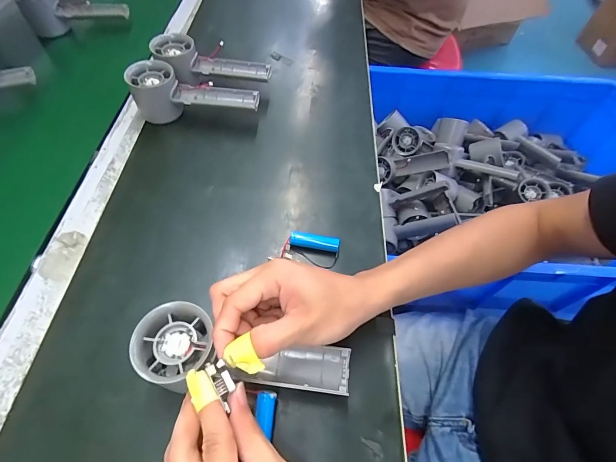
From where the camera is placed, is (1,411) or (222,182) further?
(222,182)

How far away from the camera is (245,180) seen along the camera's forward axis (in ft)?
1.288

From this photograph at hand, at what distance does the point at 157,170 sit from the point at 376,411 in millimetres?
345

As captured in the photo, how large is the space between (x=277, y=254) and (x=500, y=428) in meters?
0.320

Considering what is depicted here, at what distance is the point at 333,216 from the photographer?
0.375 m

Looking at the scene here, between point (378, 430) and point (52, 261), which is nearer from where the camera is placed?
point (378, 430)

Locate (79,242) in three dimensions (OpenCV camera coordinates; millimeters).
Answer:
(-232, 11, 340)

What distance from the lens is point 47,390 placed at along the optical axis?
0.262 meters

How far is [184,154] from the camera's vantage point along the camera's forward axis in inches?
16.47

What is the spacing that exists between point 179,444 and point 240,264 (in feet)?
0.564

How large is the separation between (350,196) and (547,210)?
7.77 inches

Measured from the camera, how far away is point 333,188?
1.296ft

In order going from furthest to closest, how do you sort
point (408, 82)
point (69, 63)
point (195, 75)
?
point (408, 82) → point (69, 63) → point (195, 75)

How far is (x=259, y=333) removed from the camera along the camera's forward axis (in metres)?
0.225

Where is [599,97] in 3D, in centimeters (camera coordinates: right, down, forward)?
(62.9, -28.9, 72.3)

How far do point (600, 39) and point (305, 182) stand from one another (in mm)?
2093

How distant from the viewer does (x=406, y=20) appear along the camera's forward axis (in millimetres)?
866

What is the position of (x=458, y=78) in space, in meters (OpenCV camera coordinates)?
(0.316, -0.320, 0.704)

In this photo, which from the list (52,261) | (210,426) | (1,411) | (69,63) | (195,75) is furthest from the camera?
(69,63)

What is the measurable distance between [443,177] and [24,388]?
2.053 ft

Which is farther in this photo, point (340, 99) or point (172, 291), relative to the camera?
point (340, 99)

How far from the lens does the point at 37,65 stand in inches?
23.04

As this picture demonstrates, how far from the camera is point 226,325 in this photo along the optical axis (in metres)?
0.233
